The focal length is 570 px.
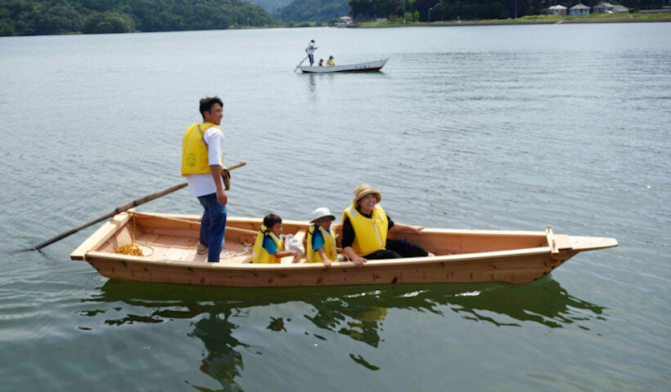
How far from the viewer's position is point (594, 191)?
36.5 feet

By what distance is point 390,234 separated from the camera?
316 inches

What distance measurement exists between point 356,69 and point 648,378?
33.1m

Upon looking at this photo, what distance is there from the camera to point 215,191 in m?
7.14

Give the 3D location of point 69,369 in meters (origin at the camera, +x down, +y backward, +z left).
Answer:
(1.83, -6.02, 2.80)

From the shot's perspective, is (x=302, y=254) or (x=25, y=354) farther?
(x=302, y=254)

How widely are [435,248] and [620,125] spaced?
38.2ft

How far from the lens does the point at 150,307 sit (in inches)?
289

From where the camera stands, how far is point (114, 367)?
6039mm

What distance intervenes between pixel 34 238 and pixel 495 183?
28.5 feet

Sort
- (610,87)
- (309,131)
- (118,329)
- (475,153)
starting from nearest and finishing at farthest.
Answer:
(118,329), (475,153), (309,131), (610,87)

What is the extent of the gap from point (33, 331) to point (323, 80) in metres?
29.0

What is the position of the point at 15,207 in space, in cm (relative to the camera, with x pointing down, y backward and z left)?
(23, -1096, 613)

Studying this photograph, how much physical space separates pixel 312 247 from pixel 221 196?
1357 mm

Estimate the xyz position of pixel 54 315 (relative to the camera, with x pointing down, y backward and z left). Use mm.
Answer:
(1478, -7062, 3466)

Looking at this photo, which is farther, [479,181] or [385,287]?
[479,181]

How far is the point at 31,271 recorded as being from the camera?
8.28 m

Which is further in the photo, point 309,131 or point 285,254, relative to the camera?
point 309,131

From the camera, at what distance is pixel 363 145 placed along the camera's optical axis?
15.8 m

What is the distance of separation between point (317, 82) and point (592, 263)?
2650 cm

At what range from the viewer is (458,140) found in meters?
15.9

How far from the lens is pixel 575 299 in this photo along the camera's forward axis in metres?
7.32

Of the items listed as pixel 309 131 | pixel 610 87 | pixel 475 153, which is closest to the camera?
pixel 475 153
